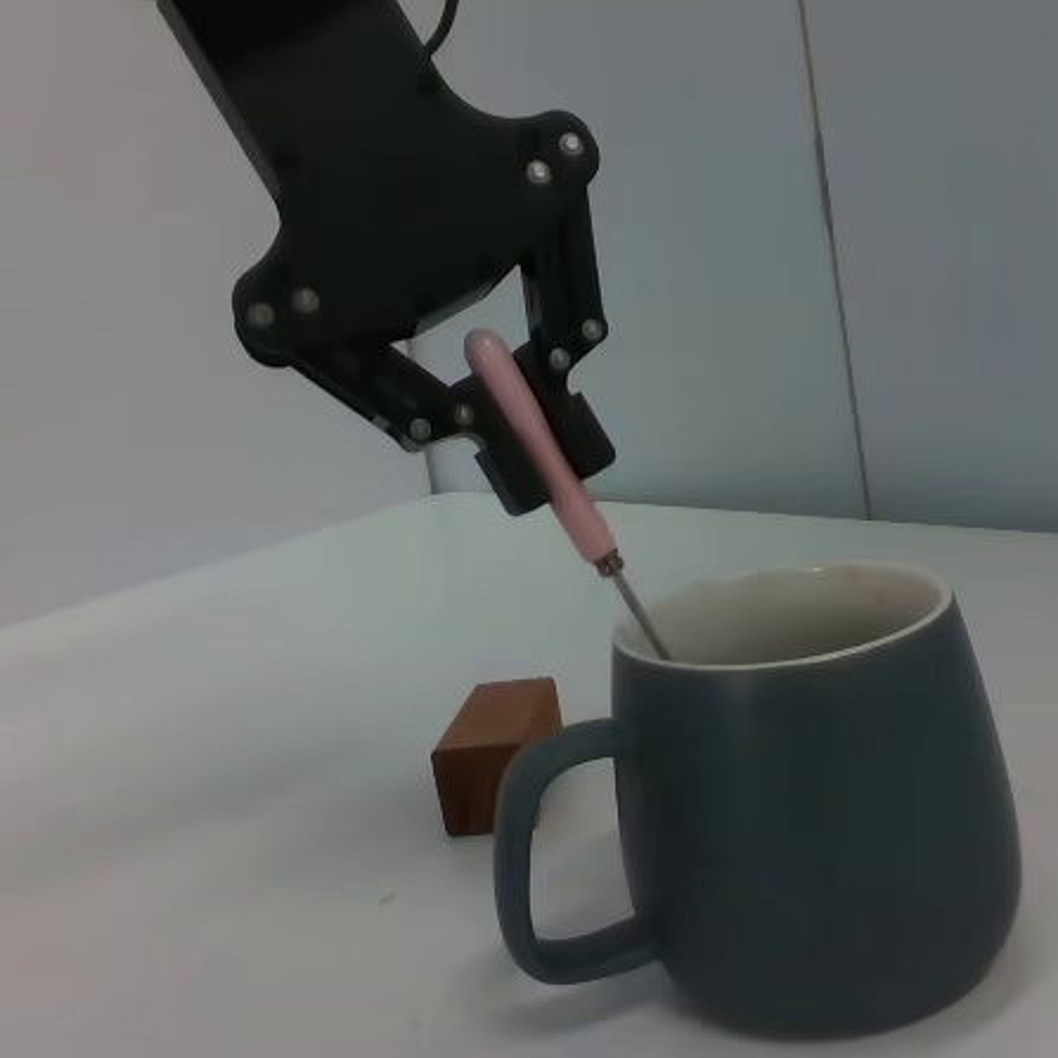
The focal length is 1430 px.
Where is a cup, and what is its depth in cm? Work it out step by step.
Pixel: (815, 834)
Edge pixels: (496, 836), (1009, 782)
Apparent span = √((1009 − 496)² + (836 − 782)²) = 516 px
Physical span ≈ 12.2 cm
Distance from the camera = focal length × physical span ÷ apparent span = 1430 × 12.2 ÷ 516 = 33.8 cm
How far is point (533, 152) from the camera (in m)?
0.35
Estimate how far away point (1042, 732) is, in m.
0.48
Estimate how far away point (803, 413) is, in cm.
80.9
